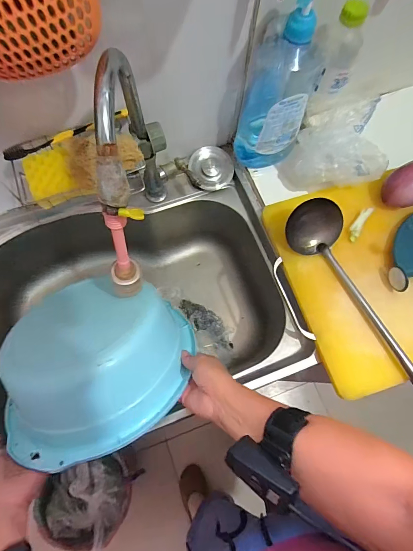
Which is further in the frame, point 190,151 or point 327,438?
point 190,151

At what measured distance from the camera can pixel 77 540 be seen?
923mm

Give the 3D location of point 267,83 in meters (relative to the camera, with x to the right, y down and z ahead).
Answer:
(0.089, -0.285, 0.465)

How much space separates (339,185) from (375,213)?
7.5cm

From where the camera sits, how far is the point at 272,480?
1.011 feet

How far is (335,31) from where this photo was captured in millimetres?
445

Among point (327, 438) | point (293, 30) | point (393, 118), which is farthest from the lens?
point (393, 118)

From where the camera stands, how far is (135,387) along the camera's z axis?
43.4cm

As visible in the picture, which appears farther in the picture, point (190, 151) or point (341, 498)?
point (190, 151)

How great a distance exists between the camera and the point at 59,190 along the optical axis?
0.414 metres

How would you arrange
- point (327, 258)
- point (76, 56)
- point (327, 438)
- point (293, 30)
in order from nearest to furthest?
point (76, 56) → point (327, 438) → point (293, 30) → point (327, 258)

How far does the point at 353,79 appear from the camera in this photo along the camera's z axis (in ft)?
2.441

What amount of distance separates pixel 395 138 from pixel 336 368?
58.6 centimetres

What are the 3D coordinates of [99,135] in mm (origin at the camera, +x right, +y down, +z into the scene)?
(-94, -122, 273)

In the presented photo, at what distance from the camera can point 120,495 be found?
91.5 centimetres

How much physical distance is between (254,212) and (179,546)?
1.105m

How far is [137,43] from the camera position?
0.367 metres

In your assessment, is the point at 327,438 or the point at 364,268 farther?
the point at 364,268

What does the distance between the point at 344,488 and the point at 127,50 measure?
50.9 cm

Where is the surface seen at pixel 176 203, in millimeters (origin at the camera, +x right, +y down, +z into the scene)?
(-58, -138, 604)

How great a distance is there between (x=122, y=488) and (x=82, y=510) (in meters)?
0.117

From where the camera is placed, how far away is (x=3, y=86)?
37.5cm

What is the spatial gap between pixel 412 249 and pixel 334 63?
12.51 inches
